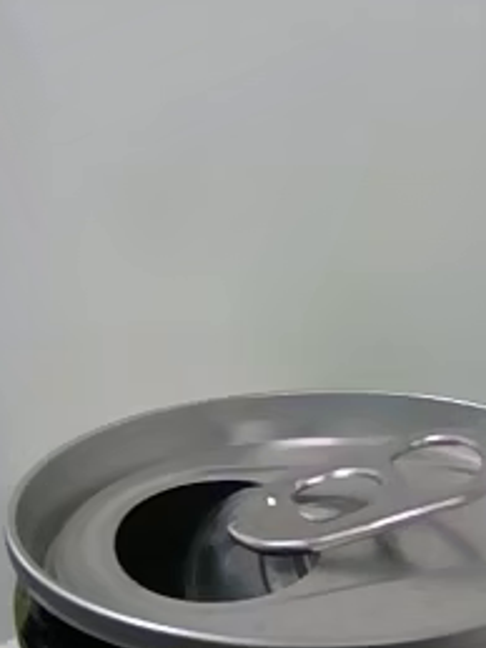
**Which is farther away in this picture, the surface at (367, 324) or the surface at (124, 386)?**
The surface at (124, 386)

**Which is farther away in this picture, the surface at (159, 173) or the surface at (294, 301)?**
The surface at (159, 173)

**Which is farther away in this picture, the surface at (18, 1) or the surface at (351, 216)?**
The surface at (18, 1)

**does the camera sit more than 2 metres from the surface at (23, 334)**
Nope

**So how far is the surface at (124, 386) from the surface at (367, 324), in m?**
0.300 metres

**Give me the direct distance from the surface at (23, 334) to the surface at (351, 216). Report lengths in m.**
0.476 metres

**what is distance between the surface at (18, 1) and the surface at (159, 173)
Report lengths in m.**
0.224 metres

